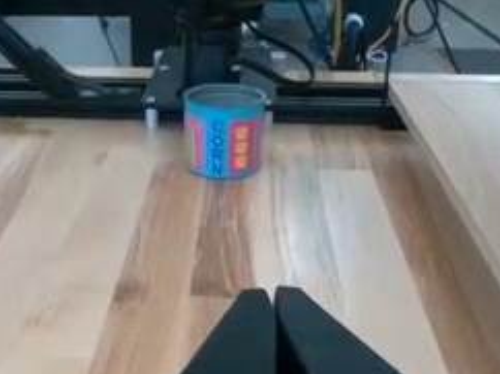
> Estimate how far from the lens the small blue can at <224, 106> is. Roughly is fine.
532 mm
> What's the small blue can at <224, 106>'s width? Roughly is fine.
61 mm
